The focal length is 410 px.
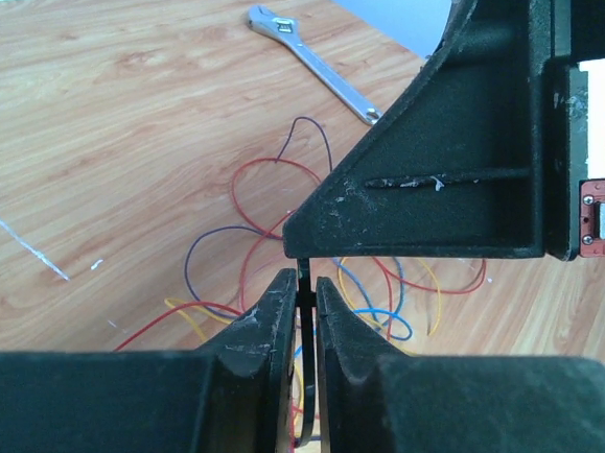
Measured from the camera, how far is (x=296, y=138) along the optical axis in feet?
1.342

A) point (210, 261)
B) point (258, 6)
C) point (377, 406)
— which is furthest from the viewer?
point (258, 6)

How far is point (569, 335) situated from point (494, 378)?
0.368 m

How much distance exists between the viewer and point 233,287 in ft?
0.944

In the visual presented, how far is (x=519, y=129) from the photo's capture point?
11.3 cm

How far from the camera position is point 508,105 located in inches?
4.53

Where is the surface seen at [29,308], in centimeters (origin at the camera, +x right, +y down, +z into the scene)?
(-16.6, 5.0, 24.7)

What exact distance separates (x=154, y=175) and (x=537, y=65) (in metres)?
0.295

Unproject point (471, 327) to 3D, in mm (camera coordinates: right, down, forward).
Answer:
(131, 78, 312)

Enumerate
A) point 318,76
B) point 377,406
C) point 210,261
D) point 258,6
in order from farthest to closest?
point 258,6 > point 318,76 > point 210,261 > point 377,406

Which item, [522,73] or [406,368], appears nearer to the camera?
[406,368]

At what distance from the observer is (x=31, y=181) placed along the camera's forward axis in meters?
0.305

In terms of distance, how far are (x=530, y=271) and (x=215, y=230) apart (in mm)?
281

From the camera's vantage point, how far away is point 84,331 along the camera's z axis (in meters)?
0.245

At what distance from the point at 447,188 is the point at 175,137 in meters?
0.302

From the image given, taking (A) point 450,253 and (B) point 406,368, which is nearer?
(B) point 406,368

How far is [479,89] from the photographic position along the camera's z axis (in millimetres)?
117

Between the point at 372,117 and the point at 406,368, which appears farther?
the point at 372,117

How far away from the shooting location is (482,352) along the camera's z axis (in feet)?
0.983

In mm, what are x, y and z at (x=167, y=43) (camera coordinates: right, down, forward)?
(-153, -207, 463)

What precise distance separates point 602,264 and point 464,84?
38.1cm

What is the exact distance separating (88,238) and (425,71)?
10.11 inches

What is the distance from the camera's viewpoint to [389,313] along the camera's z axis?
0.303m
